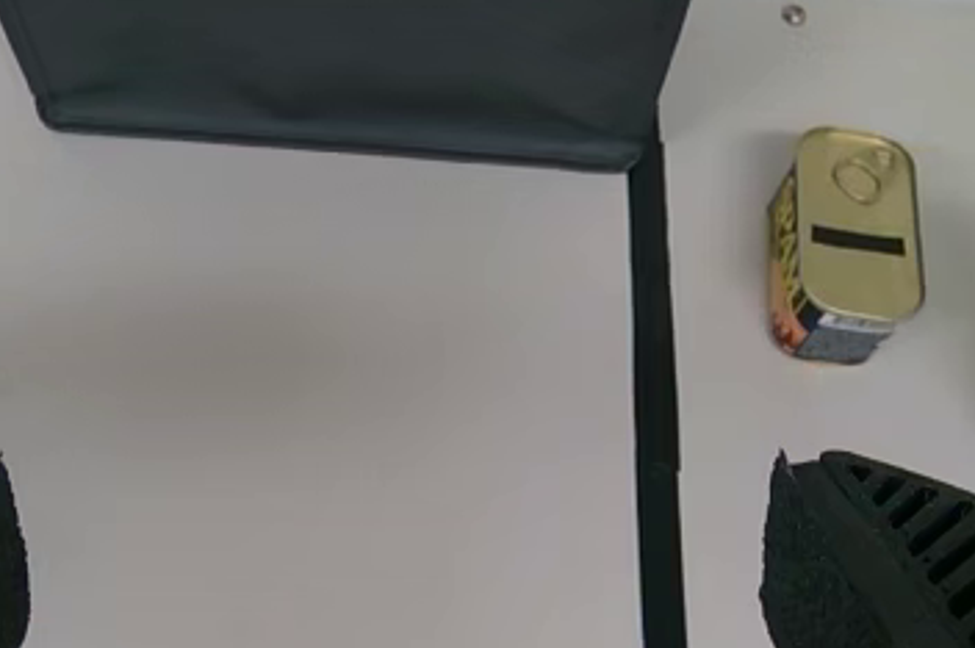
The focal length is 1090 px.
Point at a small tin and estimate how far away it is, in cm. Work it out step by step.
Pixel: (843, 217)
Opposite edges: (847, 131), (847, 361)
Size in pixels = 361 - 131 = 230 px
Actual size ~ 10.8 cm
Depth = focal length * actual size / size in pixels = 1090 * 10.8 / 230 = 51.2 cm
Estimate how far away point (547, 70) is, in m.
0.488
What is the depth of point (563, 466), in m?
0.473
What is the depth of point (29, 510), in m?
0.447
